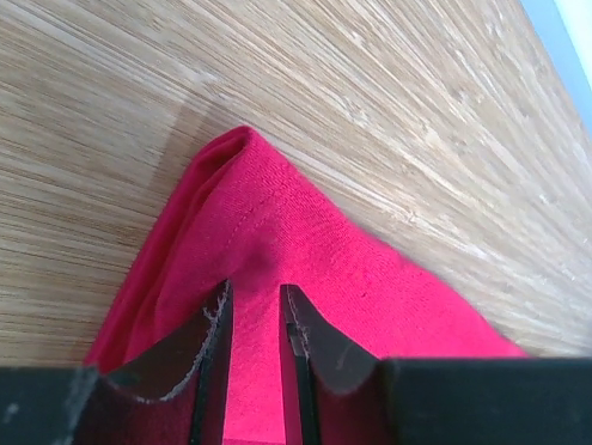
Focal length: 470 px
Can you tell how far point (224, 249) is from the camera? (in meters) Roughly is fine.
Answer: 0.14 m
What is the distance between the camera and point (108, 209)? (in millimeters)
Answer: 117 mm
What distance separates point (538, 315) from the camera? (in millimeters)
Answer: 392 mm
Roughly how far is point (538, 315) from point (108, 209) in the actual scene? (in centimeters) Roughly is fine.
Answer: 38 cm
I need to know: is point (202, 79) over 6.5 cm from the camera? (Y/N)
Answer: Y
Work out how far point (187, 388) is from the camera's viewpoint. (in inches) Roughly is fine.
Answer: 3 in
